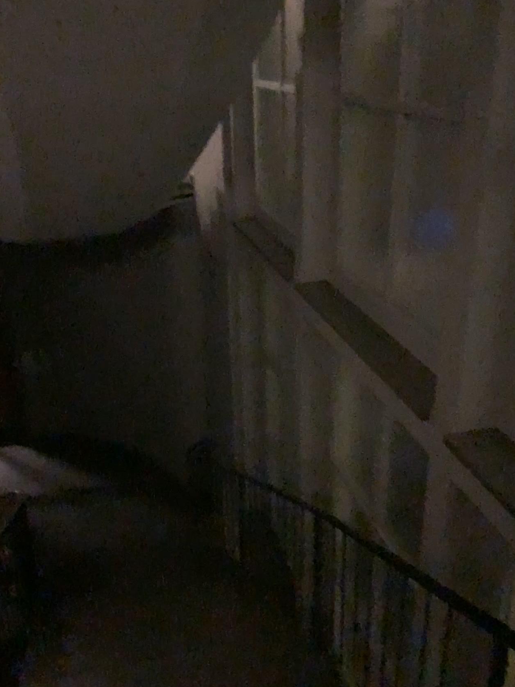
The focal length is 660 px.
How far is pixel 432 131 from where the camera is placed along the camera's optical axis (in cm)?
224

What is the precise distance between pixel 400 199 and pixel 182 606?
310cm

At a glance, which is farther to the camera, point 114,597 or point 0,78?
point 114,597

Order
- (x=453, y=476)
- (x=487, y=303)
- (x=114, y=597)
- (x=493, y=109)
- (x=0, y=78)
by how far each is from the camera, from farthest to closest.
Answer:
(x=114, y=597), (x=0, y=78), (x=453, y=476), (x=487, y=303), (x=493, y=109)

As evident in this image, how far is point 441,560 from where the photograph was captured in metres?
2.51

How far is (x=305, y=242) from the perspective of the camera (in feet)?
11.9

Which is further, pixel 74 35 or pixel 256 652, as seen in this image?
pixel 256 652

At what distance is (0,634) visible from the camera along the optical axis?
348 centimetres

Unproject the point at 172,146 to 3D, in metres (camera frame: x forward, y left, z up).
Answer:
(3.87, 0.50, 1.17)

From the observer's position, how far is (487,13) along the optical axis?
1782 mm

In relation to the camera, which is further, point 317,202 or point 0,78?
point 317,202

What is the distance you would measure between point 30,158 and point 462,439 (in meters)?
2.71

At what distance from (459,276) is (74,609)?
3.74 metres

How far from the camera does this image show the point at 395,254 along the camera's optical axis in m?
2.92

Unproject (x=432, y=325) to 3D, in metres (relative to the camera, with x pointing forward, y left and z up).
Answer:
(2.54, -0.67, 0.07)

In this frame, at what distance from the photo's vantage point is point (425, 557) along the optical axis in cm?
251

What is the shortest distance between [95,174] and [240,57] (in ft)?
4.58

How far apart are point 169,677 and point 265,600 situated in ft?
3.72

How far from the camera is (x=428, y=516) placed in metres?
2.46

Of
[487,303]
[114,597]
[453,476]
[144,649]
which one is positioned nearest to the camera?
[487,303]

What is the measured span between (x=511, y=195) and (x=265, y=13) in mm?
1394

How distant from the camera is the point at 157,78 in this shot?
113 inches

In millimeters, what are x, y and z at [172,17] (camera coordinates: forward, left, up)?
(2402, 314, 1208)
